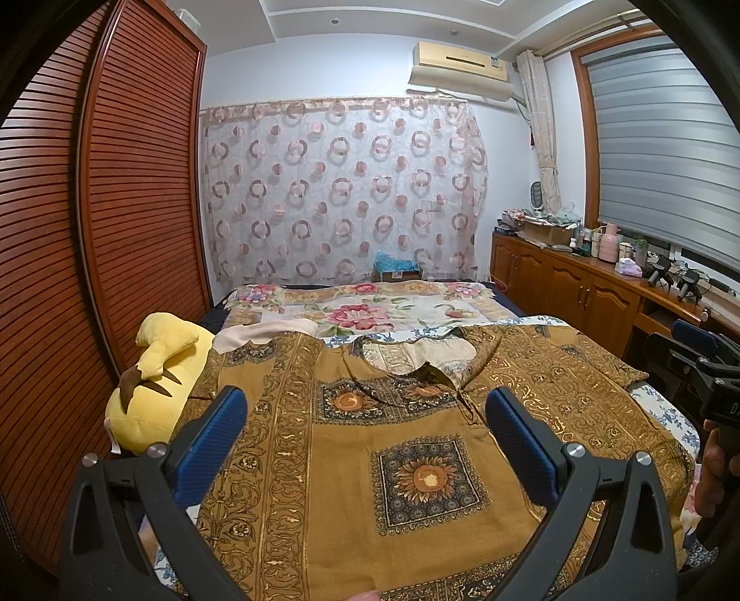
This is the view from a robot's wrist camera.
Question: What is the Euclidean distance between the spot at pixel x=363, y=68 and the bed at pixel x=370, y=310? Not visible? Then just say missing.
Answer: ~190 centimetres.

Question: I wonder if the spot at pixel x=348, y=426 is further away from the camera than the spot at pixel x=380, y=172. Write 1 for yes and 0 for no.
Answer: 0

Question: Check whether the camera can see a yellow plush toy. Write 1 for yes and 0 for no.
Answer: 1

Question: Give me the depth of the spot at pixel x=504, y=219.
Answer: ~203 centimetres.

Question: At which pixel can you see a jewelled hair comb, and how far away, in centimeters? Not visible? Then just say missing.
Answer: missing

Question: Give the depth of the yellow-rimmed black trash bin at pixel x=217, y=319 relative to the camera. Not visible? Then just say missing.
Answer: missing

